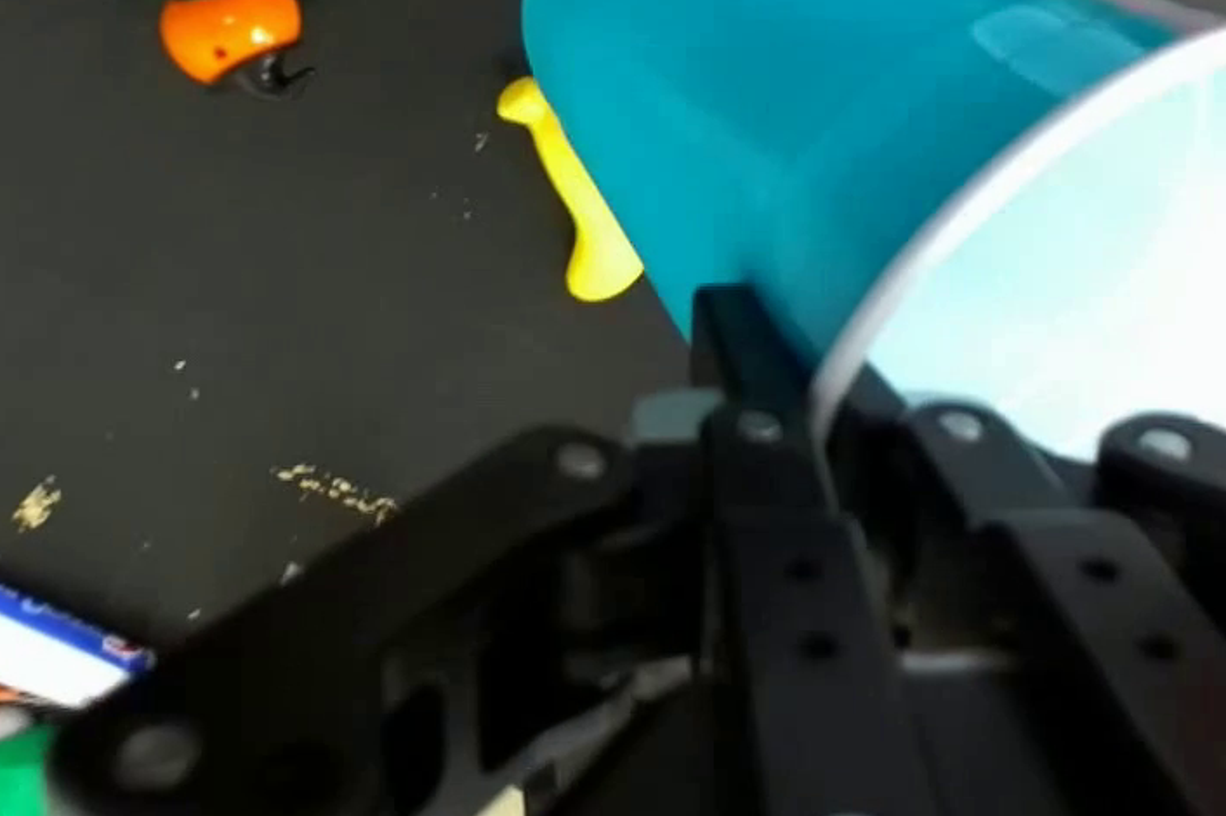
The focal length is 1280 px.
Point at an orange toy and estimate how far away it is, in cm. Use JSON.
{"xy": [230, 30], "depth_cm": 39.8}
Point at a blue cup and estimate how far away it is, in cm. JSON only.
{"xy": [1009, 164], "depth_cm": 13.0}
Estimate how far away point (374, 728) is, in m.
0.09
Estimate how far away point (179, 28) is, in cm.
40.0
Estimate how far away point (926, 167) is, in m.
0.14
